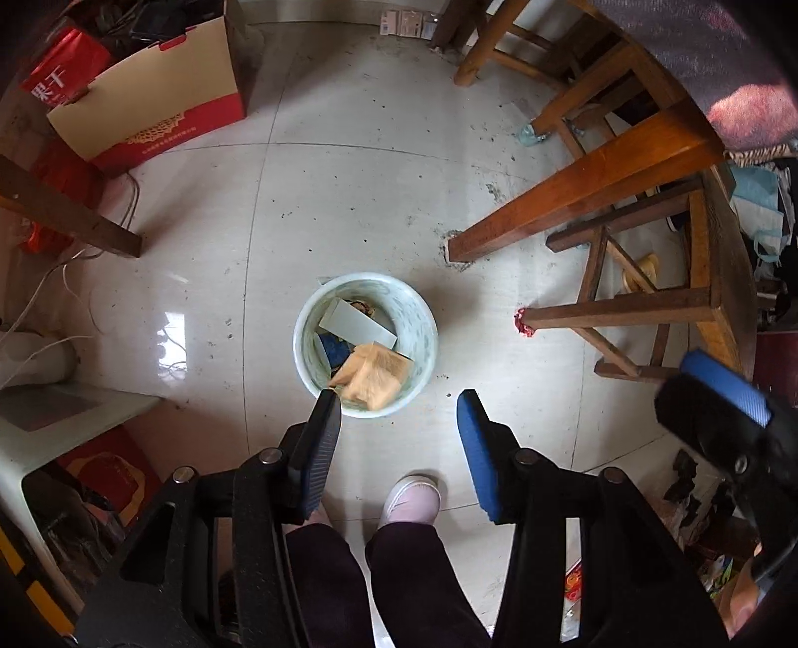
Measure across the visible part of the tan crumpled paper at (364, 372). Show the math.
Physical size ≈ 8.4 cm
Edges: (345, 361), (398, 393)
Apparent size = √((398 − 345)² + (393 − 361)²) = 62 px
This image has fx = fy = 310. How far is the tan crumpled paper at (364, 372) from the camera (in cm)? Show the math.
Depth = focal length × physical size ÷ apparent size = 310 × 8.4 ÷ 62 = 42.0 cm
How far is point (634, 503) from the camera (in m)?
0.049
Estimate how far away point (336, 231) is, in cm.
54.6
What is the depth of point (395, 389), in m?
0.403
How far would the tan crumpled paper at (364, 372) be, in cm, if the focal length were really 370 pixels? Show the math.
Depth = focal length × physical size ÷ apparent size = 370 × 8.4 ÷ 62 = 50.1 cm
